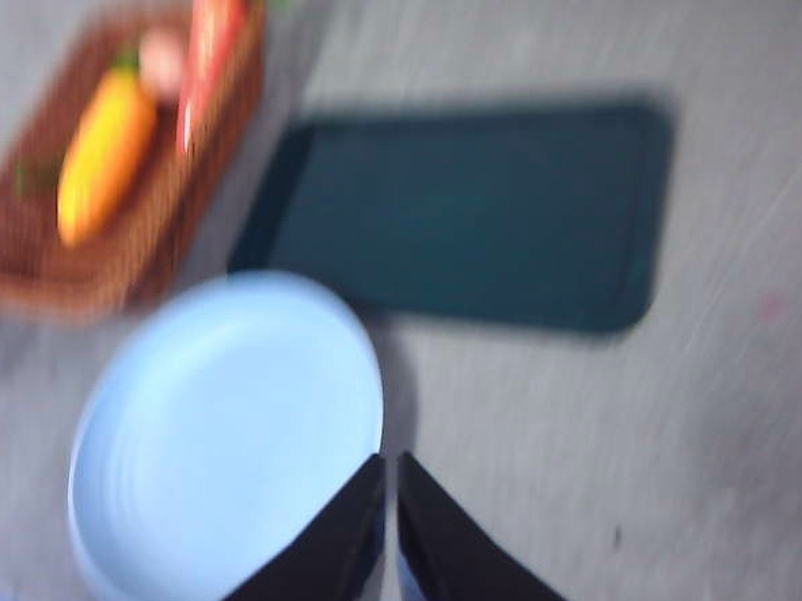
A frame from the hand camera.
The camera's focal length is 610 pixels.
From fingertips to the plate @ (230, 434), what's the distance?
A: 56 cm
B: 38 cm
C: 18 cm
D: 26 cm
D: 26 cm
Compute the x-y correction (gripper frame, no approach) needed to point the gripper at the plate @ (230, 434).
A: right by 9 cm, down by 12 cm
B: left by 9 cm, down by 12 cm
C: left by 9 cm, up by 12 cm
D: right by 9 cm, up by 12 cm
B: left by 9 cm, down by 12 cm
